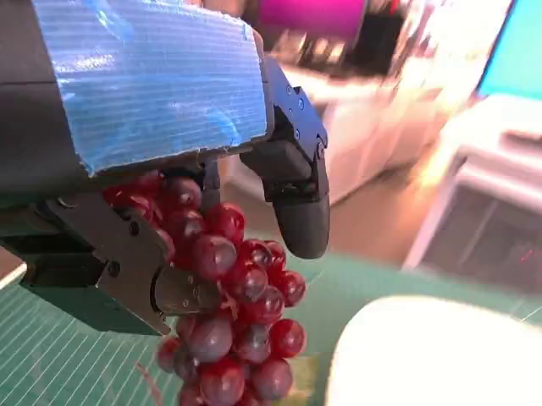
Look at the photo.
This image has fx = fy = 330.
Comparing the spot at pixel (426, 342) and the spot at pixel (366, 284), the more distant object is the spot at pixel (366, 284).
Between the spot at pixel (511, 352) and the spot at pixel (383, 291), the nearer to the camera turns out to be the spot at pixel (511, 352).
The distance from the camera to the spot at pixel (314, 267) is 42.8 cm.
